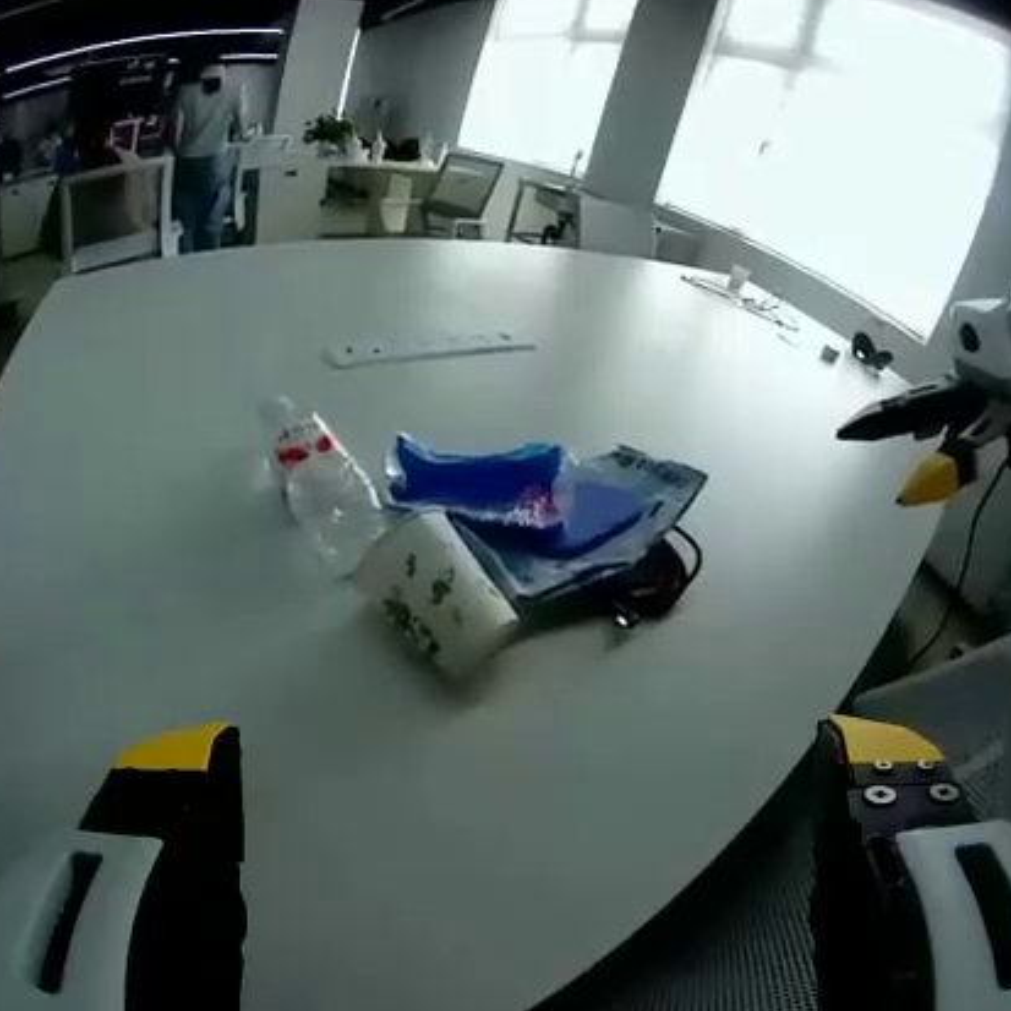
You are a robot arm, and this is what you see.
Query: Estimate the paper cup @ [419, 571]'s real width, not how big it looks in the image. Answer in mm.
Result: Maybe 57 mm.
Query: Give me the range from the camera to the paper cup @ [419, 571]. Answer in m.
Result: Its depth is about 0.274 m.
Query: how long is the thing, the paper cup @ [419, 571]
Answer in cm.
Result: It comes to about 8.6 cm.
